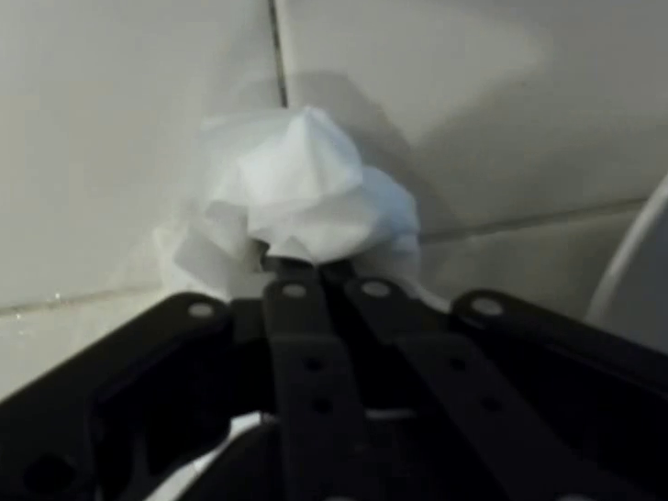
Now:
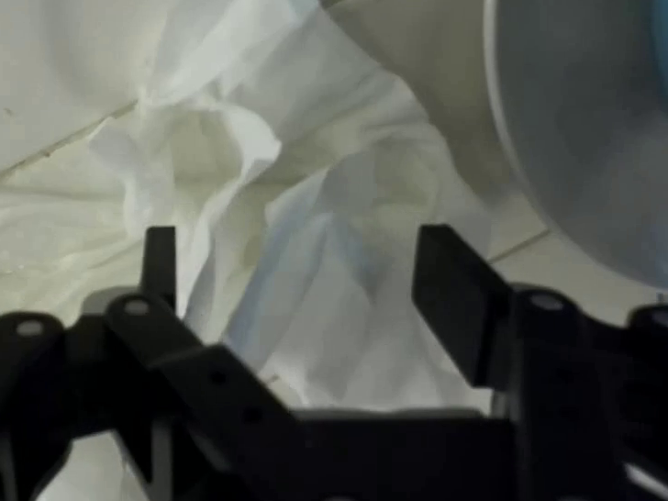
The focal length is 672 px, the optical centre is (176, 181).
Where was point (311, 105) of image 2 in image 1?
hidden
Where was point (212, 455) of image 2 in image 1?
on the gripper
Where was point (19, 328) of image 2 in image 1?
on the gripper
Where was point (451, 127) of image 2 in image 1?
hidden
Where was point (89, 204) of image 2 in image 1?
hidden
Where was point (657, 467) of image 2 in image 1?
on the gripper
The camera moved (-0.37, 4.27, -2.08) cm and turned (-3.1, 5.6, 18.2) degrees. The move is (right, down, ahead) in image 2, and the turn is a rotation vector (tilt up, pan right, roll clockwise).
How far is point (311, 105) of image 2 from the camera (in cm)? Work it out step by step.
Match in image 1: hidden, so can't triangulate
Depth by eye: about 19.3 cm
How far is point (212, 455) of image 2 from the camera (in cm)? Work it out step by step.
Match in image 1: it moves with the camera, so can't triangulate
Depth by eye: about 8.3 cm
